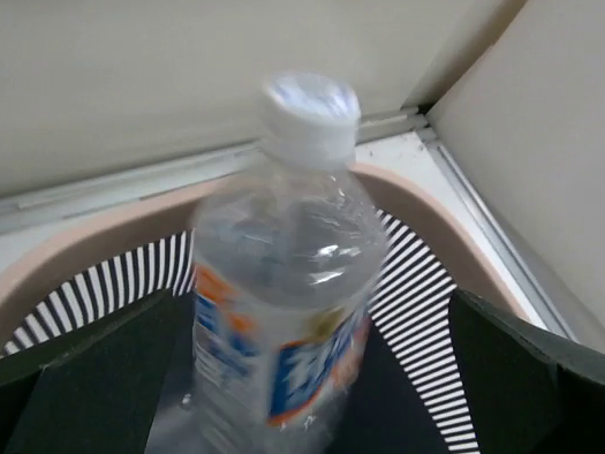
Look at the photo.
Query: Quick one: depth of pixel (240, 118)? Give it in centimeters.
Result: It's 58.7 cm away.
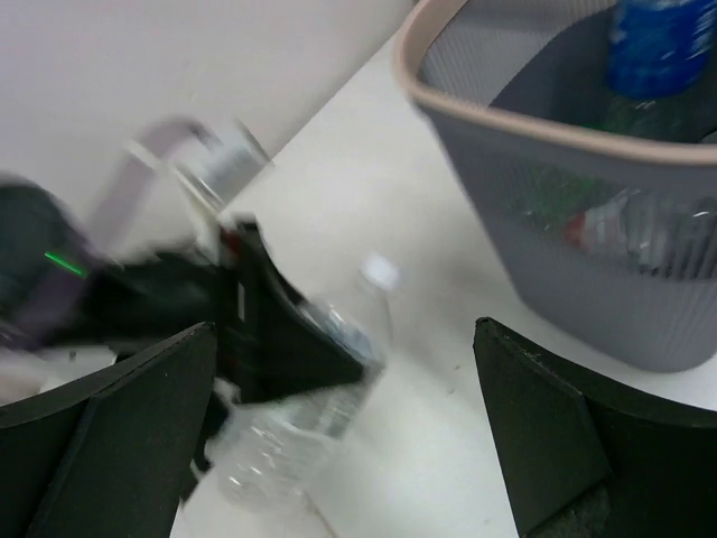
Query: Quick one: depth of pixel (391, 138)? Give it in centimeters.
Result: It's 69.9 cm away.
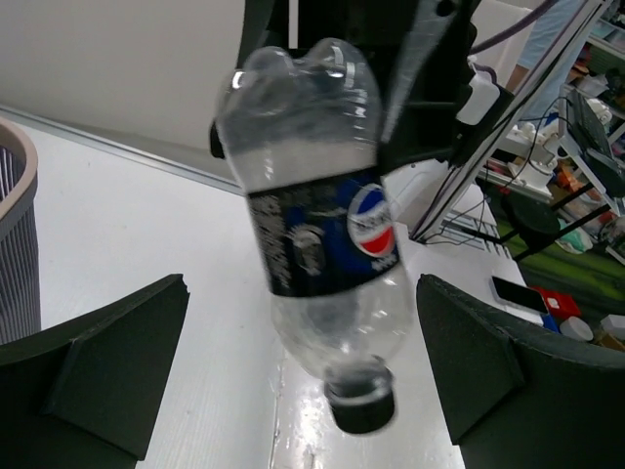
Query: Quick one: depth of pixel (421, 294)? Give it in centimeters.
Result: It's 14.5 cm away.
